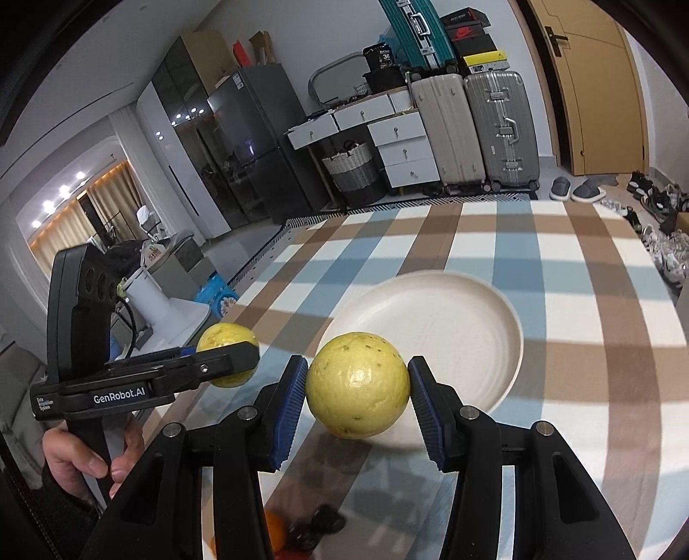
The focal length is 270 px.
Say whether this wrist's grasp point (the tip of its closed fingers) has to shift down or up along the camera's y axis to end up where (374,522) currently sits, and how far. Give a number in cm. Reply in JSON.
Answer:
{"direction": "down", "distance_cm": 13.5}

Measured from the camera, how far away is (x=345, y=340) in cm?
11.8

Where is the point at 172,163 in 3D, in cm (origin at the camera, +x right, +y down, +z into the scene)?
(-250.3, -182.5, 259.2)

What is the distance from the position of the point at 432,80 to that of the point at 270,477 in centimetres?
196.0

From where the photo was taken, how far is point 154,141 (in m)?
2.312

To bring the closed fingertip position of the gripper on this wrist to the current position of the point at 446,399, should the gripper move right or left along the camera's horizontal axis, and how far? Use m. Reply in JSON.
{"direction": "right", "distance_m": 0.031}

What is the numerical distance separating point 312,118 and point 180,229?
2.602m

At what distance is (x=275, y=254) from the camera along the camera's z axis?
211.9 cm

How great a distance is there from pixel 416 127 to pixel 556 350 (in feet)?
6.044

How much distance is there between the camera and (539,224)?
33.6cm

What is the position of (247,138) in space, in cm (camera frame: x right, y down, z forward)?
(-108.1, -158.4, 211.0)

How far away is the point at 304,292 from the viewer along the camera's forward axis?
42.7 cm

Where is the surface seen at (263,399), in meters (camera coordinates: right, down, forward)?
(-0.035, 0.037, 0.089)

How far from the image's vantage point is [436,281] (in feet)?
0.989

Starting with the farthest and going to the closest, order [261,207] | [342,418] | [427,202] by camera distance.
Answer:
[261,207], [427,202], [342,418]

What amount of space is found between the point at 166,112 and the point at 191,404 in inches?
157.62

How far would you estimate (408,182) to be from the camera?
1896 mm

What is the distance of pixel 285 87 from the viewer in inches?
77.47

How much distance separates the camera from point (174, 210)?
9.830 ft

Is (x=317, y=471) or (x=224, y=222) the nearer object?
(x=317, y=471)

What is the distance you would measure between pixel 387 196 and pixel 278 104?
142.9cm

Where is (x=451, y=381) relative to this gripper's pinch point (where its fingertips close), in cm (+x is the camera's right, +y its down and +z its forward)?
(8.4, 3.8, 9.0)

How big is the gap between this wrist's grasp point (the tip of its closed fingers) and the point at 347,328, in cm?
17.7

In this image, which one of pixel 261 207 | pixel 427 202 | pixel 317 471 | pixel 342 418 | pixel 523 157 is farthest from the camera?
pixel 261 207

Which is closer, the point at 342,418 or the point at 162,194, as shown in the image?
the point at 342,418

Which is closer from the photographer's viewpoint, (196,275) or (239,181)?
(196,275)

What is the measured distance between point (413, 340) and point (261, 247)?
8.040 ft
